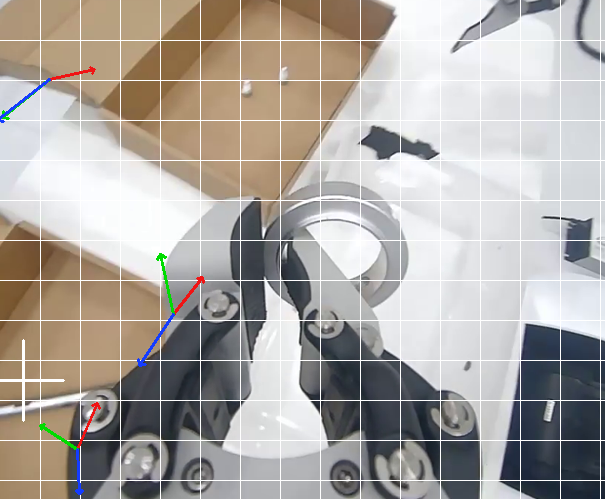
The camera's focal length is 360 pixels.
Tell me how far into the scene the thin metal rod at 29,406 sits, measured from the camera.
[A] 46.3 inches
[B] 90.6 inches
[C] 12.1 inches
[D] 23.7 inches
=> C
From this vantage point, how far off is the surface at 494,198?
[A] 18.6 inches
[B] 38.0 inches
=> A
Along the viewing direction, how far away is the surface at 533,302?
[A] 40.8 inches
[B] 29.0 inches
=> B
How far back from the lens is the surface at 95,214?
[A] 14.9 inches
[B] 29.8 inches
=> A
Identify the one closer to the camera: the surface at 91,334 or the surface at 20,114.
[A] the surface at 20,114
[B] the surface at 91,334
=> B
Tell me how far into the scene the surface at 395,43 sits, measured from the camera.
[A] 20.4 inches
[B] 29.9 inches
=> A
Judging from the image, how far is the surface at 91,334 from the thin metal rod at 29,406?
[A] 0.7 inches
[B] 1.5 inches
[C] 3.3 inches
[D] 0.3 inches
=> C
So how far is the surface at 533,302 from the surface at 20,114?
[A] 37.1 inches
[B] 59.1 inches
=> B
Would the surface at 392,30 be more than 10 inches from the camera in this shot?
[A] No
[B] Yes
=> B
